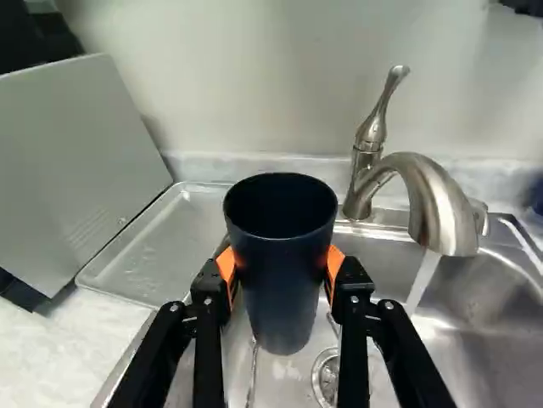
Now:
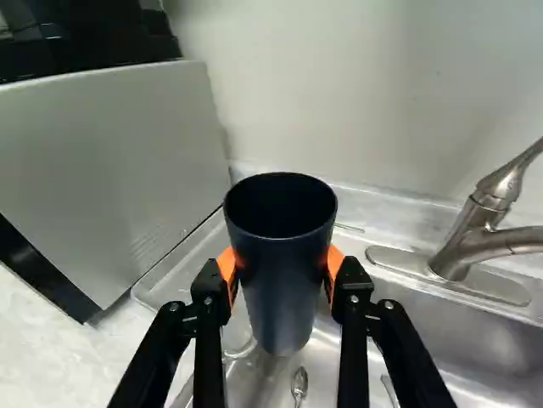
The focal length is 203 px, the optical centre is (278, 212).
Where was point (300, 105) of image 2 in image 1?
[213, 85]
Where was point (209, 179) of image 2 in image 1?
[140, 168]
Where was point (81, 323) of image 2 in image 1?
[31, 312]
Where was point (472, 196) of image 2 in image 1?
[354, 146]
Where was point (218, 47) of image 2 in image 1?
[123, 37]
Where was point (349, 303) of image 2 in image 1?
on the gripper
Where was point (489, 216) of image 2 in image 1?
[368, 158]
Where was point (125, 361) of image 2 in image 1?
[78, 336]
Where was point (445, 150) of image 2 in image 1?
[341, 110]
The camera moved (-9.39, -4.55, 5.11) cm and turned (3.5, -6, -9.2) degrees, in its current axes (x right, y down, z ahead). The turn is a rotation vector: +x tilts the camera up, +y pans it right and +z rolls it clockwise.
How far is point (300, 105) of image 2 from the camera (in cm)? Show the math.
Same point in image 1: (213, 85)
Lens distortion: small
With the camera's turn undone = (213, 85) rotated by (-3.5, 6, 9.2) degrees = (256, 98)
Shift in x = 256 - 300 = -44 px
Pixels from centre = 256 - 278 = -22 px
Depth = (focal length × move right - pixels from centre × move ahead) / shift = (203 × (-9.39) - (-22) × 5.11) / (-44) = (-1906.17 - (-112.42)) / (-44) = -1793.75 / (-44) = 40.8 cm
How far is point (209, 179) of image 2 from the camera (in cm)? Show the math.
Same point in image 1: (140, 168)
Lens distortion: small
With the camera's turn undone = (140, 168) rotated by (-3.5, 6, 9.2) degrees = (178, 165)
Shift in x = 178 - 209 = -31 px
Pixels from centre = 178 - 278 = -100 px
Depth = (focal length × move right - pixels from centre × move ahead) / shift = (203 × (-9.39) - (-100) × 5.11) / (-31) = (-1906.17 - (-511)) / (-31) = -1395.17 / (-31) = 45.0 cm
